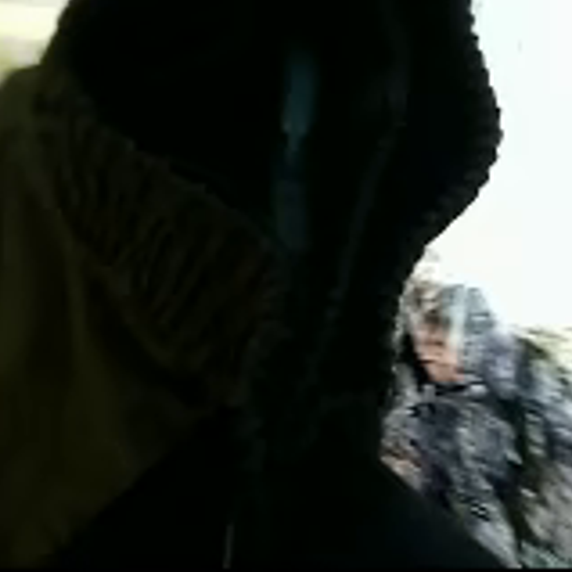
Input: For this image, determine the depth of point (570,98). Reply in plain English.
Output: The estimated depth of point (570,98) from the camera is 0.258 meters.
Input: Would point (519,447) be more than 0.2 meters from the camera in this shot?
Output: yes
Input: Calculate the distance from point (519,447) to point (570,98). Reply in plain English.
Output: The actual distance between point (519,447) and point (570,98) is close to 0.118 meters.
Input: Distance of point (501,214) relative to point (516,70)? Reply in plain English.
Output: Straight-line distance, point (516,70) to point (501,214): 0.046 meters.
